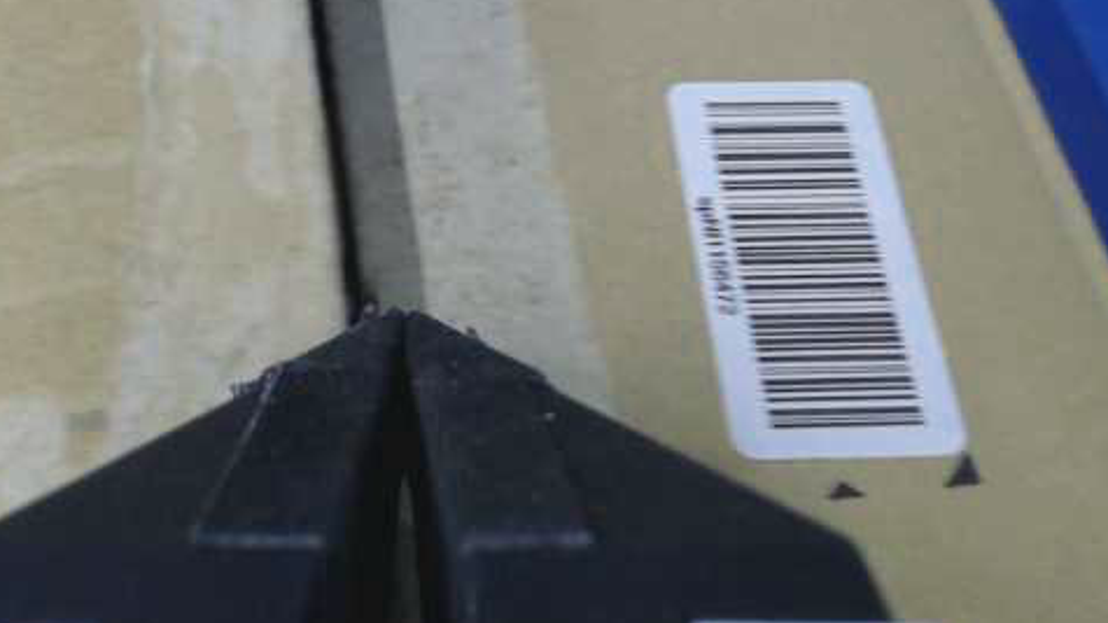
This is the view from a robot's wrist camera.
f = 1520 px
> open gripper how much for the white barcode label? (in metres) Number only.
0.025
